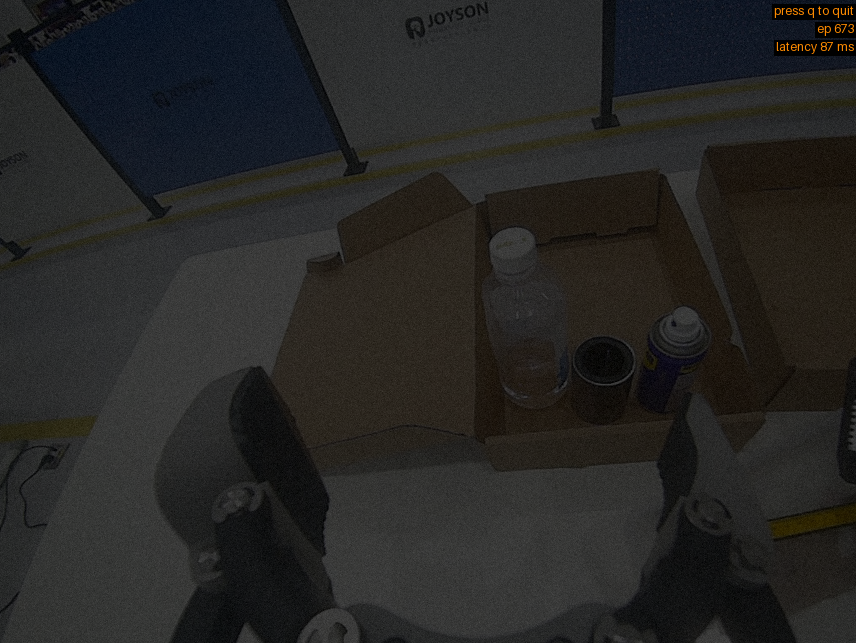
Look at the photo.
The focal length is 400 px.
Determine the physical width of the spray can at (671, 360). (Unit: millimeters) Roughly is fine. 42
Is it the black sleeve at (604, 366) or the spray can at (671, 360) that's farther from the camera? black sleeve
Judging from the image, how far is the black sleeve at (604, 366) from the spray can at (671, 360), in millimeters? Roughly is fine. 58
